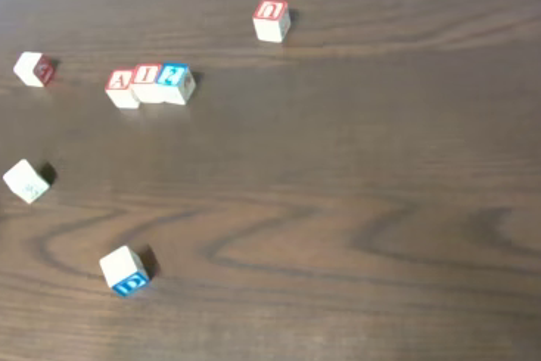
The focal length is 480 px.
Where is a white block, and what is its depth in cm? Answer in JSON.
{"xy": [27, 184], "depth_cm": 51.6}
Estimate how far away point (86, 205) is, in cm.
51.6
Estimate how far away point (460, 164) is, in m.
0.42
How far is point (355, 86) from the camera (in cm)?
48.5
